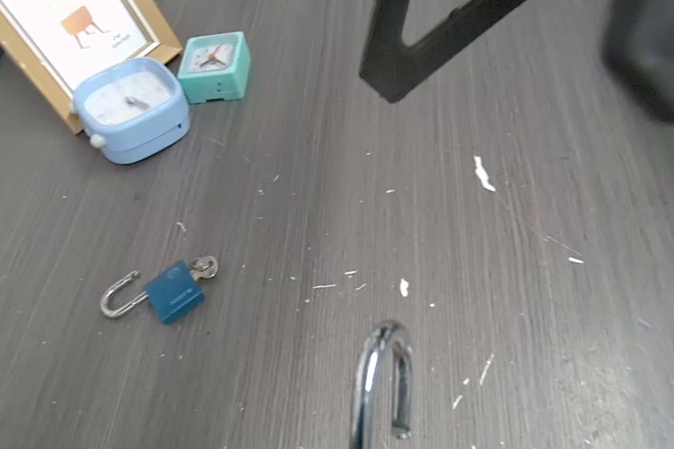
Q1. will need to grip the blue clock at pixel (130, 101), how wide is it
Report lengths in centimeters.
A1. That'd be about 9.2 cm.

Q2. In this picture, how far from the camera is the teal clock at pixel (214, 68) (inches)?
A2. 17.0 in.

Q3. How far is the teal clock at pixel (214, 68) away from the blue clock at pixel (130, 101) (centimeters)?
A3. Close to 8.5 cm.

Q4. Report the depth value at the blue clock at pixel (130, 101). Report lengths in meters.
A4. I'd estimate 0.418 m.

